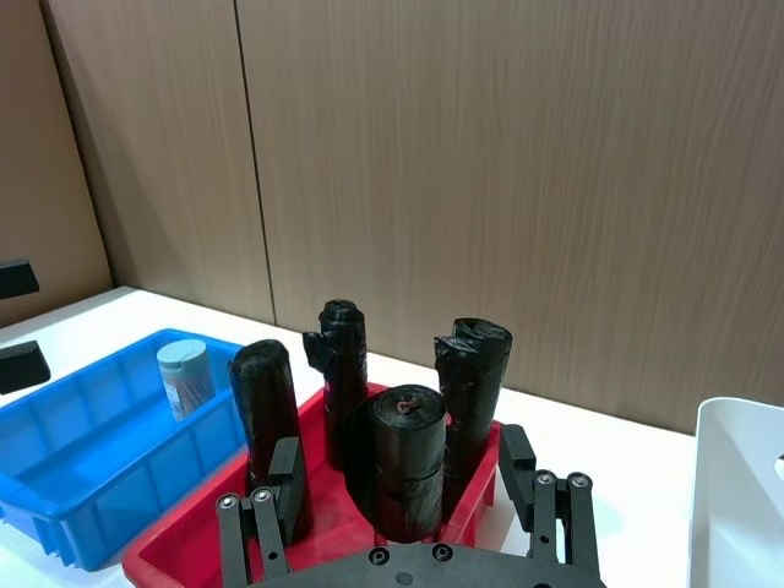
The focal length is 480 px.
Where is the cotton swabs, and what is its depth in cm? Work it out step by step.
Position in the image: (186, 376)
Opposite edges: (165, 383), (210, 373)
Size in pixels = √((210 − 165)² + (383 − 373)²) = 46 px
Actual size ≈ 4.5 cm
Depth = focal length × actual size ÷ size in pixels = 480 × 4.5 ÷ 46 = 47.0 cm
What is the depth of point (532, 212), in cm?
49.9
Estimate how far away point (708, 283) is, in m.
0.441
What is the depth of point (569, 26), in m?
0.425
